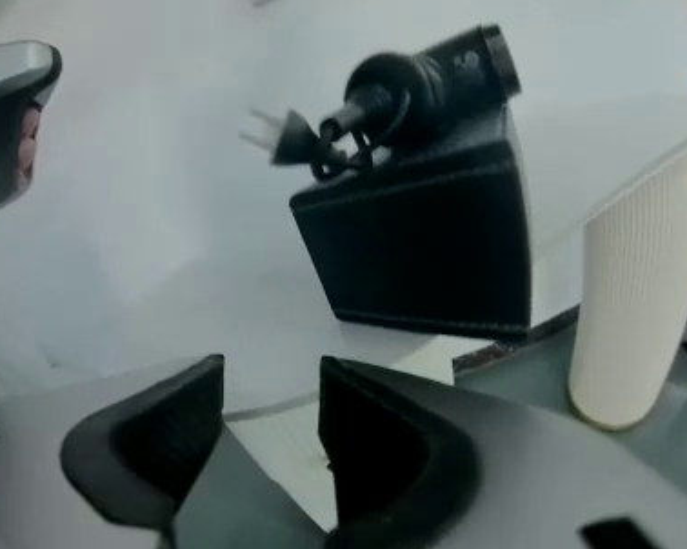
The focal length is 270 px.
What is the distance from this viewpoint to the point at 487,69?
17.2 centimetres

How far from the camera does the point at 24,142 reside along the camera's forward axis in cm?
8.7

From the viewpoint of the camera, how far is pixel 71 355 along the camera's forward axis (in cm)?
93.2

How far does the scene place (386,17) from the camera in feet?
1.700

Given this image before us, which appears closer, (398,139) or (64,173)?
(398,139)

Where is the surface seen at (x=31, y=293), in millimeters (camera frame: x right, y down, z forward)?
(-1419, 164, 775)

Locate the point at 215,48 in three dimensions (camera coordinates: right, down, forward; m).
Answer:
(-0.299, -0.579, 0.502)

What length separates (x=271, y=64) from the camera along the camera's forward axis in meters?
0.542

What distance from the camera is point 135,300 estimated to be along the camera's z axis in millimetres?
805

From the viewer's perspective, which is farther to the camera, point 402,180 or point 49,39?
point 49,39

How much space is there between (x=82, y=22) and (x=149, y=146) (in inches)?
20.71

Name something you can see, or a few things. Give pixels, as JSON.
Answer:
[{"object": "white ribbed column", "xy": [640, 286]}]

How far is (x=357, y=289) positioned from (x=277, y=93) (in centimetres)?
62.9

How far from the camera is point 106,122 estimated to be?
0.537 metres

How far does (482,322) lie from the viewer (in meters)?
0.138

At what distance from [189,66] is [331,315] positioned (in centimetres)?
74.8

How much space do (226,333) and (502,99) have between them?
0.985 feet

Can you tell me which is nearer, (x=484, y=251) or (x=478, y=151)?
(x=478, y=151)
